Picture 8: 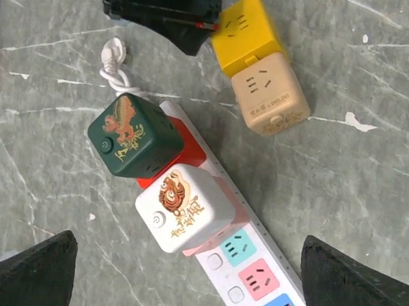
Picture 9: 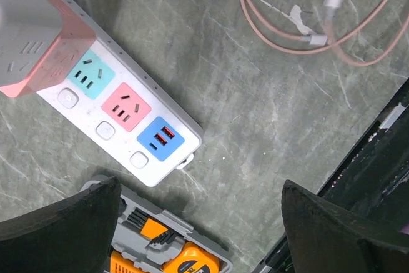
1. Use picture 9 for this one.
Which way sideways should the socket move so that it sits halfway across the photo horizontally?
right
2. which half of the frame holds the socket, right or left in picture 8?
right
